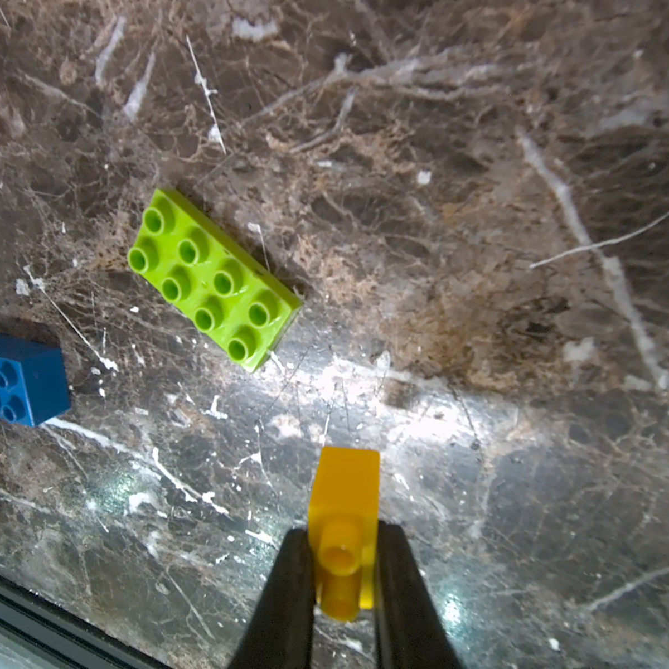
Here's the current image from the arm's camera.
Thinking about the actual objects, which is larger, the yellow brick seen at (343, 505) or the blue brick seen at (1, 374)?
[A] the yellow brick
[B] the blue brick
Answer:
B
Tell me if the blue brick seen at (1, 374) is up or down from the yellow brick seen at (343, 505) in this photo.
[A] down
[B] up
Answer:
B
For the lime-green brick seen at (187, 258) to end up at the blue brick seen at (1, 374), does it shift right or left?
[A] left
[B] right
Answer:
A
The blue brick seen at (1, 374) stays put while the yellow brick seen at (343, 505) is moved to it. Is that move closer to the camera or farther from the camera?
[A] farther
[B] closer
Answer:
A
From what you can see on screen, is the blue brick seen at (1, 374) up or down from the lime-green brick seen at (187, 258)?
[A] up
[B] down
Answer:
B
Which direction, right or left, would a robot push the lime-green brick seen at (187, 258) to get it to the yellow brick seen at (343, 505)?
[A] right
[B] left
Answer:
A
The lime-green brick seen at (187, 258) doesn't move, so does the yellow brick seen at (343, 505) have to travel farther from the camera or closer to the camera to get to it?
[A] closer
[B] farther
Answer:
B
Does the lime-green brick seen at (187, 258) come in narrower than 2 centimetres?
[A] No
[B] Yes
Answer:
A
